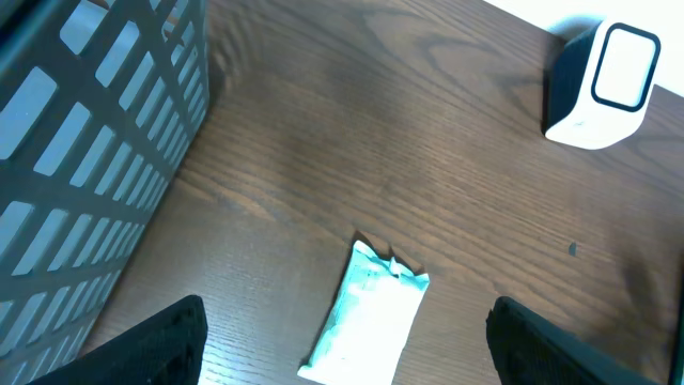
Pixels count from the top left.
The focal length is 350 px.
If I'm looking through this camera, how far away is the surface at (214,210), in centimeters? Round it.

32cm

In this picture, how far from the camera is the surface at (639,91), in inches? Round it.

15in

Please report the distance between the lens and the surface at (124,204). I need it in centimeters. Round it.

19cm

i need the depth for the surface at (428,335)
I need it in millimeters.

350mm

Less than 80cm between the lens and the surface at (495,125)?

yep

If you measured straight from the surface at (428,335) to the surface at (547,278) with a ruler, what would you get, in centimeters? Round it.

16cm

